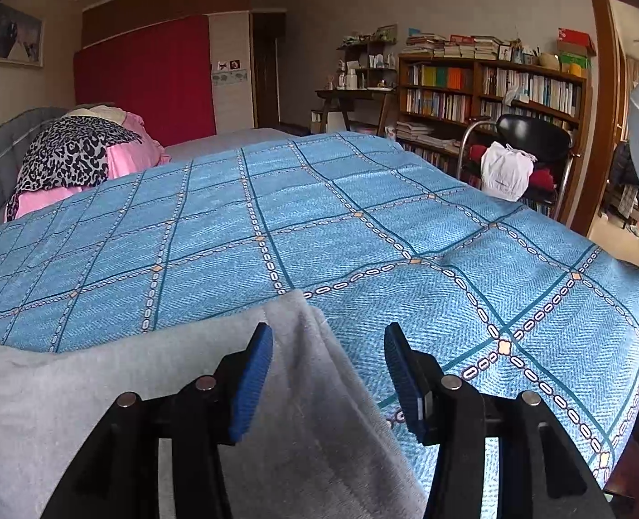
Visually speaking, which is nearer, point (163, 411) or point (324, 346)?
point (163, 411)

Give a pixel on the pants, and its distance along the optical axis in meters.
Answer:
[293,326], 0.160 meters

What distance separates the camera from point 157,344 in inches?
6.14

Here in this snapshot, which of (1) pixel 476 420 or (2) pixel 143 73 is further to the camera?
(2) pixel 143 73

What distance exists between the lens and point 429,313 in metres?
0.186

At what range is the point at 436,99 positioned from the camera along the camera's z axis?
1.862 m

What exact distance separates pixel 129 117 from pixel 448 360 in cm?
246.6

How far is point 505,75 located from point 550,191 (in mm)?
1038

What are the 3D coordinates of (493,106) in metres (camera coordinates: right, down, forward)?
(1.193, -1.059, 1.432)

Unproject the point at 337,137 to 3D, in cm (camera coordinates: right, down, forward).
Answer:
(4.7, -32.0, 68.6)

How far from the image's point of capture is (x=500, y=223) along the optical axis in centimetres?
28.9

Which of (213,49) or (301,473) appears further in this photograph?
(213,49)

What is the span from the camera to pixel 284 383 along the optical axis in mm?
134

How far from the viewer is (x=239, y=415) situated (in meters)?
0.069

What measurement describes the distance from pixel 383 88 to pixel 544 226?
256.9cm

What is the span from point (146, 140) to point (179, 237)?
151.9cm

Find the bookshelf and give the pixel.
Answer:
(488, 90)

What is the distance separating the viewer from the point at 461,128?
5.833ft

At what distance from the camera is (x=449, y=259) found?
0.245 m
